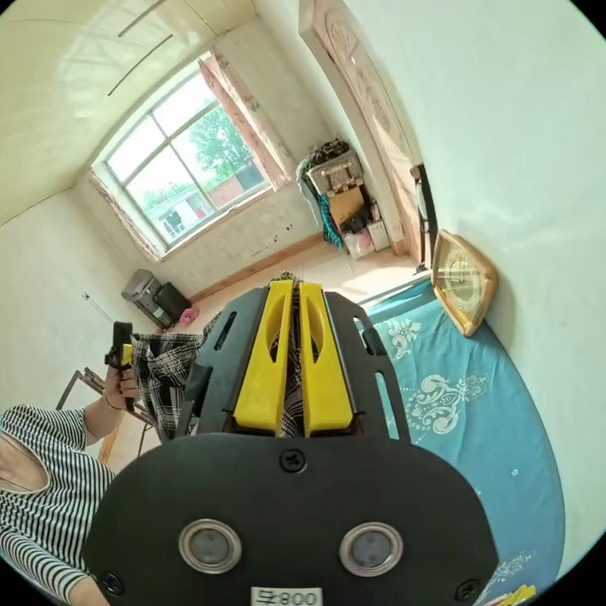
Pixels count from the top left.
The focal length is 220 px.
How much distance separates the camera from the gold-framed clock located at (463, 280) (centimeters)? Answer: 77.0 centimeters.
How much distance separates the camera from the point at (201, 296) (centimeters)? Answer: 398.7 centimeters.
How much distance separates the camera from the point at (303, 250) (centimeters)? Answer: 345.0 centimeters.
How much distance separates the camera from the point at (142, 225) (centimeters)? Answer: 310.7 centimeters.
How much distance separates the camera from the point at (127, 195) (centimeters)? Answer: 284.8 centimeters.
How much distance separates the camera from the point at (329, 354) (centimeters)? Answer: 8.0 centimeters.
